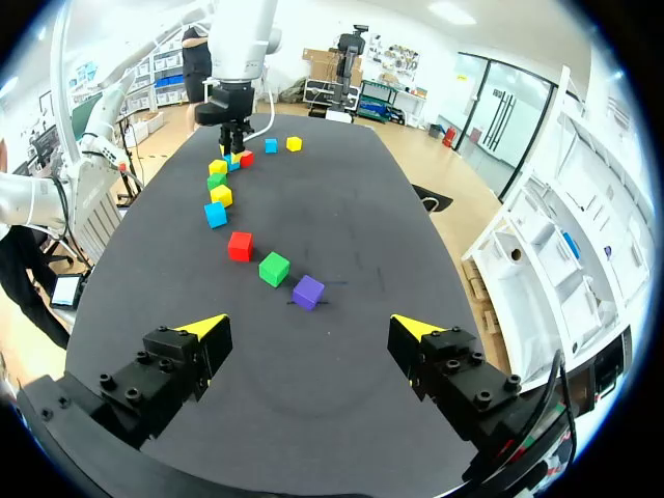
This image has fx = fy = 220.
Scanning the photo from top to bottom, do you reach the yellow cube seen at <220, 194> before the purple cube seen at <307, 293>?
(1) yes
(2) no
1
Moving sideways, through which edge could the yellow cube seen at <220, 194> leave the frame only after the longer trip: left or right?
(1) left
(2) right
2
